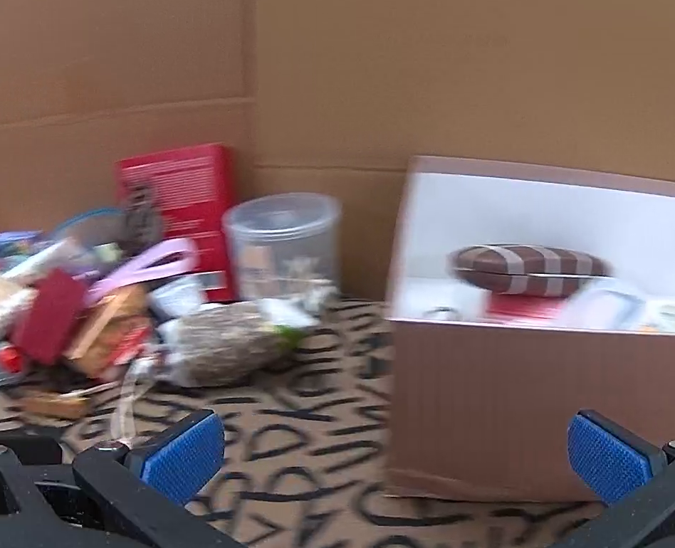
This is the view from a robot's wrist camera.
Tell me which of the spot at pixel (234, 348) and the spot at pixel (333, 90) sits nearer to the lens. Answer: It looks like the spot at pixel (234, 348) is nearer.
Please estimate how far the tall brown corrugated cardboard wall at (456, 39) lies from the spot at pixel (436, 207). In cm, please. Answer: About 14.5 centimeters apart.
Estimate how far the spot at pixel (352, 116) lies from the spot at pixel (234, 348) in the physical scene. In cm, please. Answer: Roughly 22.0 centimeters.
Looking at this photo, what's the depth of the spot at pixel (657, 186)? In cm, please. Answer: Approximately 41.3 centimeters.
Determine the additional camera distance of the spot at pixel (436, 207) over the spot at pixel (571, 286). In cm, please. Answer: Roughly 6.2 centimeters.
